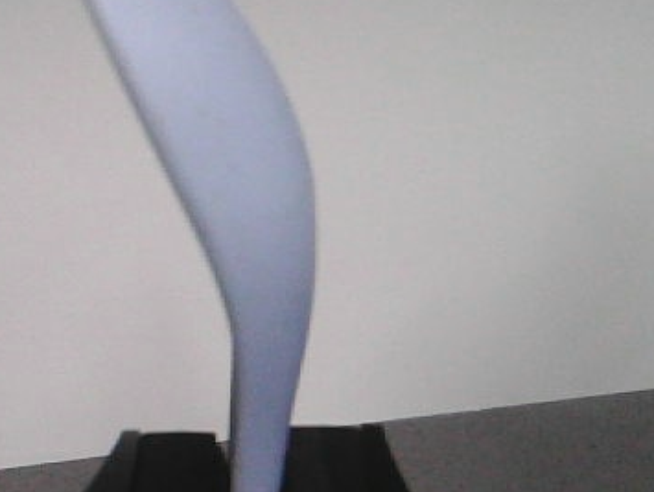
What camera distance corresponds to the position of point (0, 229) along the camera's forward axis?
629 millimetres

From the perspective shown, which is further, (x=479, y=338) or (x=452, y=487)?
(x=479, y=338)

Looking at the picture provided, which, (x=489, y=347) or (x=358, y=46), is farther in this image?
(x=489, y=347)

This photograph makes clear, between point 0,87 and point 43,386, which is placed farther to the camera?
point 43,386

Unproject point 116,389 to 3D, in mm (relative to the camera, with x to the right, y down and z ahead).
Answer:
(-161, 111, 687)

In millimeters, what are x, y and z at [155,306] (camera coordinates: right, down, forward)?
(-128, 46, 673)

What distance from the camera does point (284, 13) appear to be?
0.628 metres

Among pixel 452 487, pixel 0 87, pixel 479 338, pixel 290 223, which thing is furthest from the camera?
pixel 479 338

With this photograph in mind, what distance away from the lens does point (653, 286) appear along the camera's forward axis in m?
0.761

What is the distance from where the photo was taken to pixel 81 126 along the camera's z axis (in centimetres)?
62.1

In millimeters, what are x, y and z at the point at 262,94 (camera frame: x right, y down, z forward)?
(-7, -15, 92)

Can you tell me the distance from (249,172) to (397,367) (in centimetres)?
65.8

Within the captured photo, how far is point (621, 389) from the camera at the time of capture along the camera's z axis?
0.787m

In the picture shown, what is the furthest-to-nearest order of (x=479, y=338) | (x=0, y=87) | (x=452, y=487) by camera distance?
(x=479, y=338) → (x=452, y=487) → (x=0, y=87)

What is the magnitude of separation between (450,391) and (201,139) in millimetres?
688

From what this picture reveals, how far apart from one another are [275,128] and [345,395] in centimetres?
65.4

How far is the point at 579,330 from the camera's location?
76.0 cm

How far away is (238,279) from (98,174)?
570 millimetres

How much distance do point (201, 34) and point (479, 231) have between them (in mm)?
636

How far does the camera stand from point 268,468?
0.100m

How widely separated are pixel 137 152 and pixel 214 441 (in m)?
0.540

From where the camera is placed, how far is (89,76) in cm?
61.2

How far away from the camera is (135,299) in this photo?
66.8cm
